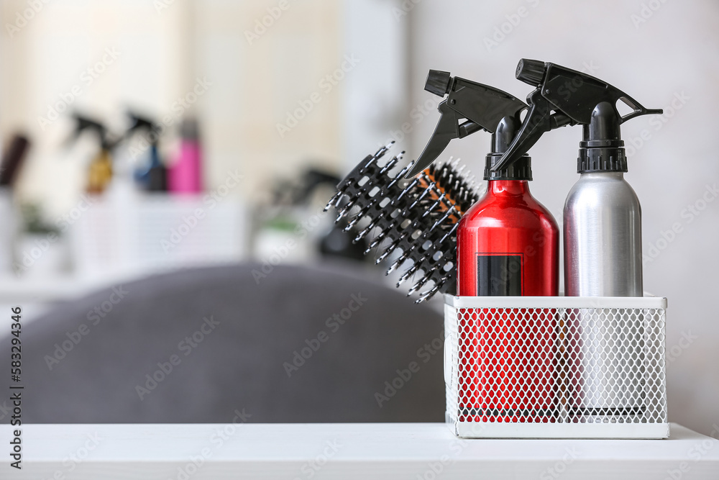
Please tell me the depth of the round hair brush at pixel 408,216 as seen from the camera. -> 26.0 inches
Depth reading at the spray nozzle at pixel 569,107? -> 25.1 inches
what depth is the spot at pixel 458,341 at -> 25.1 inches
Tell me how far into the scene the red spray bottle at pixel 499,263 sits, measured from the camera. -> 24.9 inches
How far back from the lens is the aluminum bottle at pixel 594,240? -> 24.5 inches
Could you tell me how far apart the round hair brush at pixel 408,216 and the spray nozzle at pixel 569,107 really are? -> 5.0 inches
